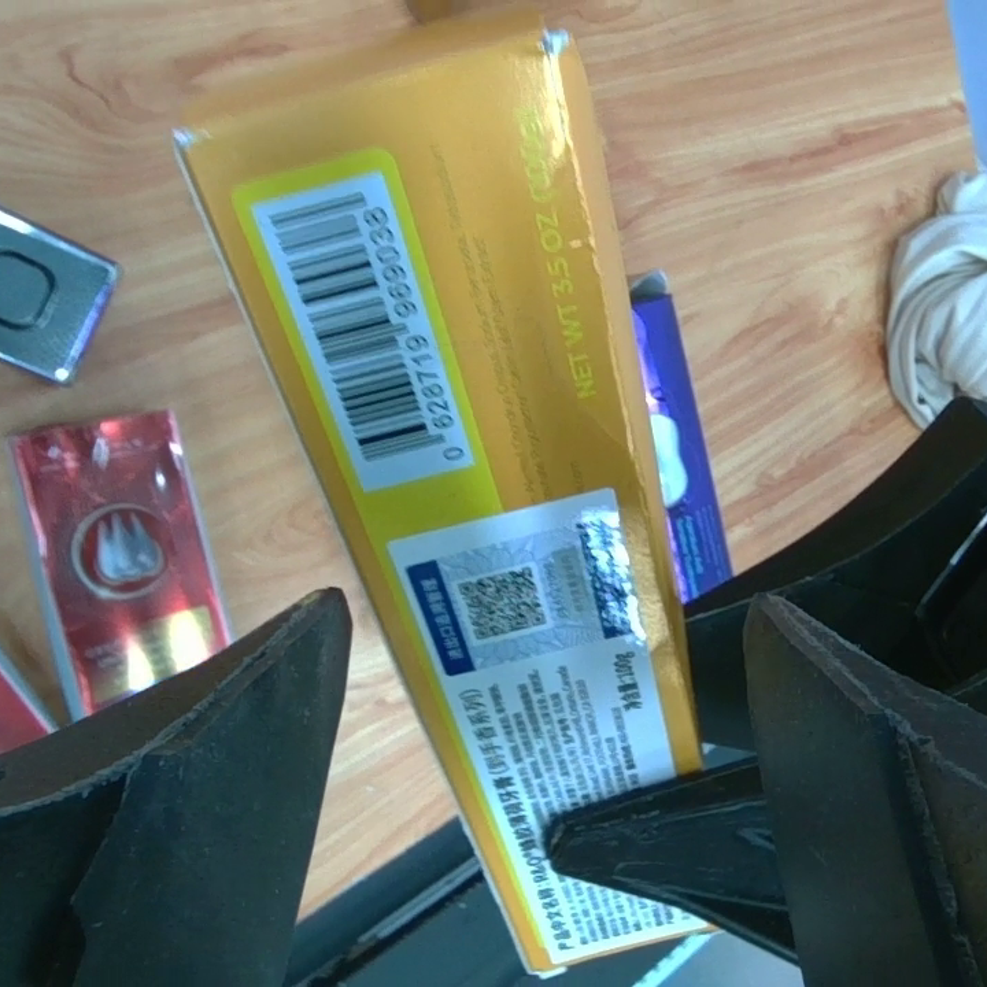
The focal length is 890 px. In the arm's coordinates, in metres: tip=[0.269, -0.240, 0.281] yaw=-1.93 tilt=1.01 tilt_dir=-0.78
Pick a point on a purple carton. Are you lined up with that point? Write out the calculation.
Purple carton: pixel (687, 484)
Going straight down, the gripper lands at: (205, 548)
Offset right in the image ≈ 0.226 m
Offset up in the image ≈ 0.030 m
Image right, in the arm's axes = (cos(yaw), sin(yaw)) = (cos(-1.93), sin(-1.93)) = (-0.352, -0.936)
Image up, in the arm's axes = (-sin(yaw), cos(yaw)) = (0.936, -0.352)
Move = offset right · image right + offset up · image up = 0.226 · (-0.352, -0.936) + 0.030 · (0.936, -0.352) = (-0.051, -0.222) m
Goal = tip + move = (0.269, -0.240) + (-0.051, -0.222) = (0.218, -0.462) m
Distance to move = √((-0.051)² + (-0.222)²) = 0.228 m
Lined up (within 0.02 m)? 0.228 ≥ 0.02, so no
